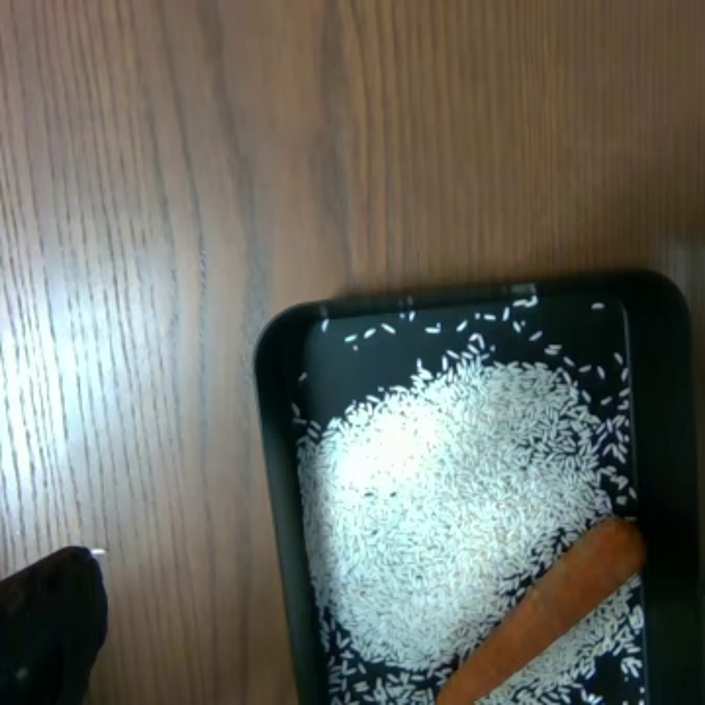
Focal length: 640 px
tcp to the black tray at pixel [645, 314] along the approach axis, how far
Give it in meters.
~0.209m

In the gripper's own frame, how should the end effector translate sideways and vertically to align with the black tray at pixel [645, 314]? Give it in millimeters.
116mm right, then 44mm down

